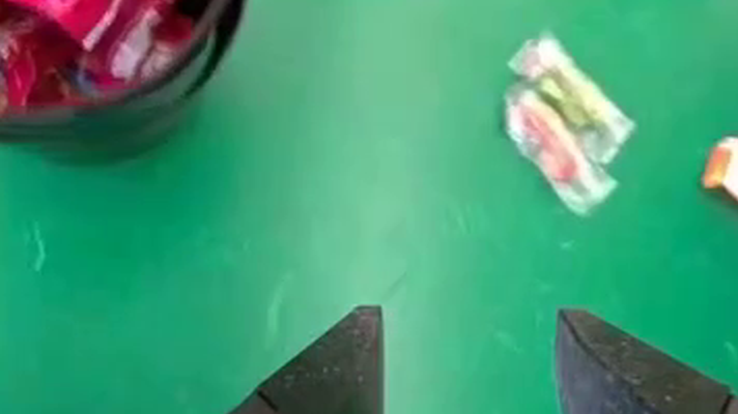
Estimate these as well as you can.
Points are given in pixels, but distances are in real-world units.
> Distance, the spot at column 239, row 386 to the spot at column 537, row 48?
roughly 0.243 meters
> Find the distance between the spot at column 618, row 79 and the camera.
roughly 0.394 meters
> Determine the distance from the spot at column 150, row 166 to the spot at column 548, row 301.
roughly 0.214 meters
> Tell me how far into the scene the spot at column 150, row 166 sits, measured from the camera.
roughly 0.330 meters
